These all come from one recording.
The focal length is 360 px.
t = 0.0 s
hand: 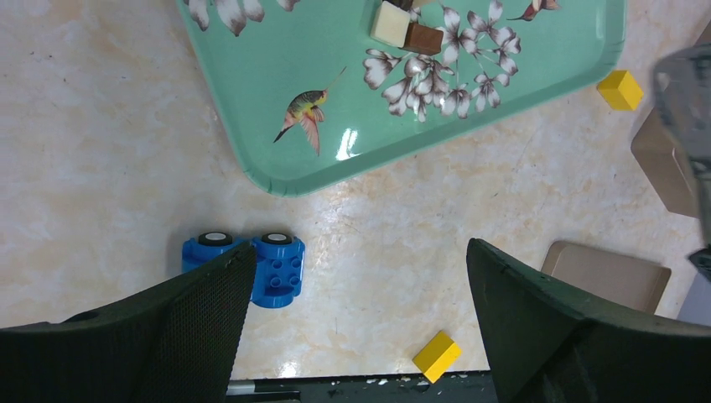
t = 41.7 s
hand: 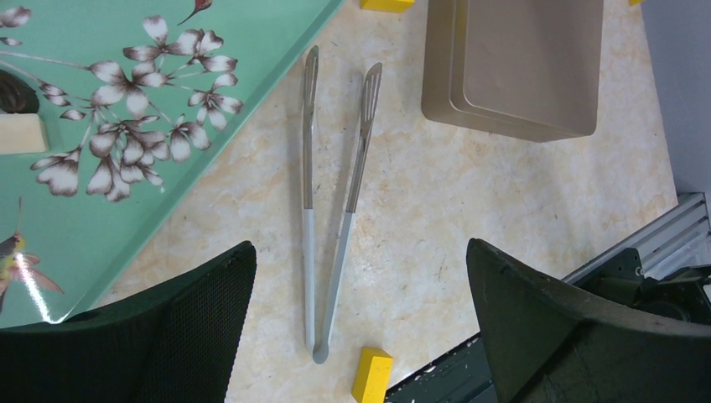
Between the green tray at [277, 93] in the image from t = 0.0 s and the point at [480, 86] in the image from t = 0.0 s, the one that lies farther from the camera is the point at [480, 86] in the image from t = 0.0 s.
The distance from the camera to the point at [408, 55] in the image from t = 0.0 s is 12.5 in.
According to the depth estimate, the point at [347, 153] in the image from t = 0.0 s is 12.6 in from the camera.
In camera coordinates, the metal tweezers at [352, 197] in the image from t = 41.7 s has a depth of 14.0 in.
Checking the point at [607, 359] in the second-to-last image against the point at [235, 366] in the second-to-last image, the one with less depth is the point at [607, 359] in the second-to-last image.
